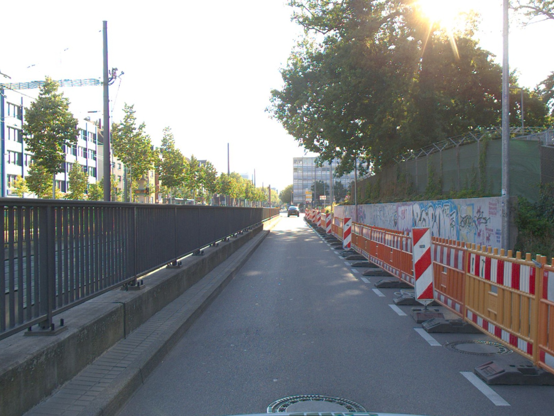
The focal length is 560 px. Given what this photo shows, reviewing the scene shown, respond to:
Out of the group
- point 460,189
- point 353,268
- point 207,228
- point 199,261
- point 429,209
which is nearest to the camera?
point 199,261

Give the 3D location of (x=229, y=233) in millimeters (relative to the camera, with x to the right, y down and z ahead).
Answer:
(-1472, 761, 17389)

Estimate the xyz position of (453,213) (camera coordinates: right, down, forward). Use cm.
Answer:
(540, 15, 1689)

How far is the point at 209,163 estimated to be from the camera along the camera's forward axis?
199 feet

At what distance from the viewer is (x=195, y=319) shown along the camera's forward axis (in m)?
7.49

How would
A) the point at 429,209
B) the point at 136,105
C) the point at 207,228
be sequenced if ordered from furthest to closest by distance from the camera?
the point at 136,105 → the point at 429,209 → the point at 207,228

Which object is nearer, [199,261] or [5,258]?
[5,258]

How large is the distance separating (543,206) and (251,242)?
39.2 ft

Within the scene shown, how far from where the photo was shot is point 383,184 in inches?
1573

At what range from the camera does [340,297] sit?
10028 mm

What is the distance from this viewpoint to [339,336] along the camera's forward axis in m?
6.88

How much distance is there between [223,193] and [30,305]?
67.0 metres

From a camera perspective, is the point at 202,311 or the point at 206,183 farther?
the point at 206,183

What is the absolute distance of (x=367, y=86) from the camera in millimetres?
33620

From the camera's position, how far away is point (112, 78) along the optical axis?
27.0 metres

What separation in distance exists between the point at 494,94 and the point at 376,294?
163 ft

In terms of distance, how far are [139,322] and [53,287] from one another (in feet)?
6.57

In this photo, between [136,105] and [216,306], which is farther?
[136,105]

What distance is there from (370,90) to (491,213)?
2307 centimetres

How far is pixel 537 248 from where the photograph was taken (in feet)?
39.4

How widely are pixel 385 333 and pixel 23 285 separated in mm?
4482

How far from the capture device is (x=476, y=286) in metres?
6.97

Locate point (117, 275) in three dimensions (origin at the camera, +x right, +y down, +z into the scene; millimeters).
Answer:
(-1749, 703, 6245)
